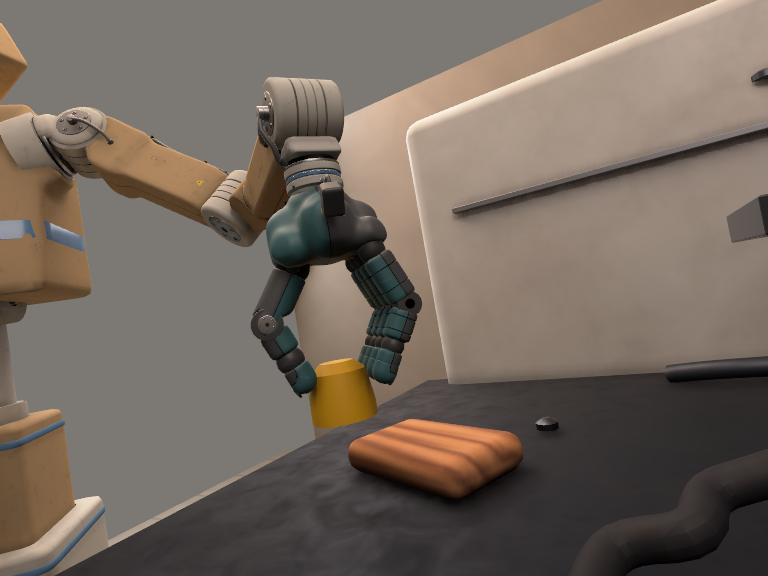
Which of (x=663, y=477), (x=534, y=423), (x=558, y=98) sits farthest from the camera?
(x=558, y=98)

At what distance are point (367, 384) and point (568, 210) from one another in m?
0.817

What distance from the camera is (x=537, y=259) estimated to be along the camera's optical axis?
3.713ft

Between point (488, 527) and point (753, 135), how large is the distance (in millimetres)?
936

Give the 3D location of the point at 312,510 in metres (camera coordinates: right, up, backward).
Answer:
(-0.093, -0.291, -0.596)

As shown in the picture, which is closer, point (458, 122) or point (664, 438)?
point (664, 438)

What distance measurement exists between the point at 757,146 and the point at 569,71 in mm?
416

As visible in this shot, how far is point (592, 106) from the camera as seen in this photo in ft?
3.445

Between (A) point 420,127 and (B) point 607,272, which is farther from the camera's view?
(A) point 420,127

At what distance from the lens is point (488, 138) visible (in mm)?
1179

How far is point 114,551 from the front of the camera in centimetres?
57.5

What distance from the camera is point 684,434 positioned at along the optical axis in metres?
0.638

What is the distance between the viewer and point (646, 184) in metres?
1.003

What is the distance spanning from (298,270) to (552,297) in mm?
830

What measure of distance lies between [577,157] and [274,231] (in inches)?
34.58

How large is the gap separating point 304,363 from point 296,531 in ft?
0.767

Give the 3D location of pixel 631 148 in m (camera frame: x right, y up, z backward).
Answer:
(0.550, 0.310, -1.014)

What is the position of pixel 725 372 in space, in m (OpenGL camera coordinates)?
(0.617, -0.153, -0.825)

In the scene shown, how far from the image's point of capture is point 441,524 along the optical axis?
50.2 cm

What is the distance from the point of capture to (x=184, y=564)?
1.676ft

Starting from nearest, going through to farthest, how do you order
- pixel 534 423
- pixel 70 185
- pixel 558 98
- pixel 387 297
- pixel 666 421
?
pixel 387 297 < pixel 666 421 < pixel 534 423 < pixel 70 185 < pixel 558 98

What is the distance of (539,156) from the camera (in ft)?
3.661
